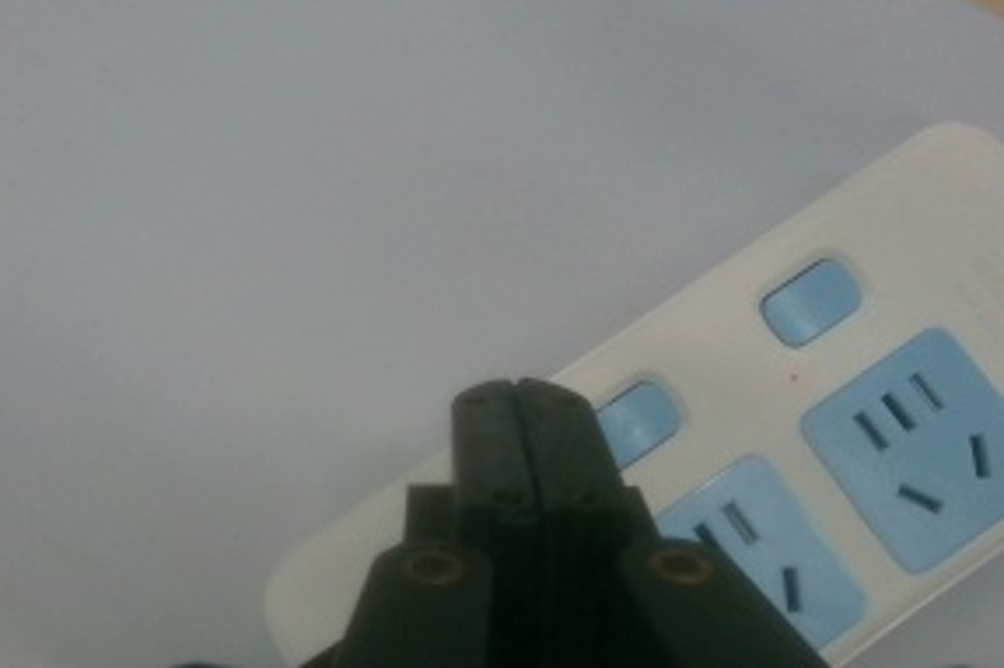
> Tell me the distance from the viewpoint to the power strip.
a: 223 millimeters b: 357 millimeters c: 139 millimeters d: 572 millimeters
c
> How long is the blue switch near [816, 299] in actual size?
18 millimeters
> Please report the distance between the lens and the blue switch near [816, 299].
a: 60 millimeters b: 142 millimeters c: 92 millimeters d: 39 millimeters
b
